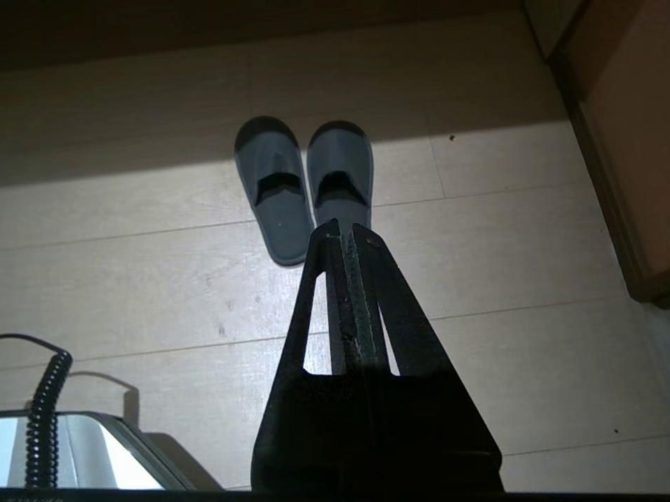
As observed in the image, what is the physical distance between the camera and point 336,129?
0.758 metres

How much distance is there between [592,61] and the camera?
750 mm

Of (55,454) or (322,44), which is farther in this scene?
(322,44)

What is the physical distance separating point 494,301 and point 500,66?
453mm

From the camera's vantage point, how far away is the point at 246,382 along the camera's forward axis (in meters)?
0.650

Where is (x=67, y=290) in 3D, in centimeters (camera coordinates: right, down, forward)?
(-42.6, 6.3, 69.4)

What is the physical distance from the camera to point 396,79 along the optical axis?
0.842 m

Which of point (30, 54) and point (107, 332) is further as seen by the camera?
point (30, 54)

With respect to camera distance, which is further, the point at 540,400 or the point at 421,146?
the point at 421,146

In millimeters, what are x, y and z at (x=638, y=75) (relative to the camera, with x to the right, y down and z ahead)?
(431, -249, 659)

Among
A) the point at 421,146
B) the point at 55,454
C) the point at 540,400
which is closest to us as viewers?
the point at 55,454

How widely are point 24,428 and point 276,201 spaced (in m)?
0.459

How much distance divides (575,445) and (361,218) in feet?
1.420

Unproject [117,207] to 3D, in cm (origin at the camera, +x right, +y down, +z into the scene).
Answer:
(-36.8, -7.4, 74.5)

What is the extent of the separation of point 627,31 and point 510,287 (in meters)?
0.405

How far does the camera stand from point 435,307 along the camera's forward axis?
2.269 ft

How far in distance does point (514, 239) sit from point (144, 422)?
2.049 ft

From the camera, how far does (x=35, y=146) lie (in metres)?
0.784

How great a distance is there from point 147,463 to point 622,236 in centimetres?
72.2

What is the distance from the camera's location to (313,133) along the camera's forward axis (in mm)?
800

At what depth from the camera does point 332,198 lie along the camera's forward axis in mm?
733

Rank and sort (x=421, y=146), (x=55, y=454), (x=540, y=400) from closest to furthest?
1. (x=55, y=454)
2. (x=540, y=400)
3. (x=421, y=146)

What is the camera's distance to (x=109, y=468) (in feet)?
1.263
